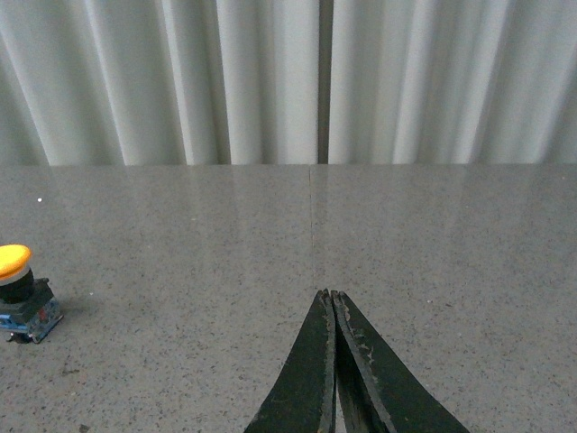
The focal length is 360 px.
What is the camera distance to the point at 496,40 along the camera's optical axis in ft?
1.85

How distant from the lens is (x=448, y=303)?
0.34 m

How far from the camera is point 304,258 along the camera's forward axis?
407 millimetres

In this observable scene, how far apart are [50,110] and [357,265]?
1.972 ft

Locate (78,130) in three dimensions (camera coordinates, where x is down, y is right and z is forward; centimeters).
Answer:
(-17.0, -39.4, 66.8)

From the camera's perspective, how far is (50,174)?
0.63 metres

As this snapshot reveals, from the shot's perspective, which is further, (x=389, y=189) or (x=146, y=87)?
(x=146, y=87)

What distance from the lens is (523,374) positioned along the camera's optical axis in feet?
0.90

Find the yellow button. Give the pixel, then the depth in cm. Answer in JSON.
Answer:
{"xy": [13, 260], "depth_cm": 27.6}

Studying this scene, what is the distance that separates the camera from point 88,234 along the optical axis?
45.7cm

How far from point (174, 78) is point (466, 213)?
0.51 meters

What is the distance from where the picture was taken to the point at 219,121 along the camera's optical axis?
672 millimetres

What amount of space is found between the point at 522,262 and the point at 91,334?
445mm

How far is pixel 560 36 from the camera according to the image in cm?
56.9

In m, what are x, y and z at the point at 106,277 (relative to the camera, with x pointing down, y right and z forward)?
(0.060, -0.194, 0.380)

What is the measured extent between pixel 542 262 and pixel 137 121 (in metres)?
0.65

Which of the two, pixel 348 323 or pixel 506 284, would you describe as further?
pixel 506 284

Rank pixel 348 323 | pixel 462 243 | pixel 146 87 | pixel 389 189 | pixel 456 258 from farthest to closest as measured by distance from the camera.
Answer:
pixel 146 87
pixel 389 189
pixel 462 243
pixel 456 258
pixel 348 323
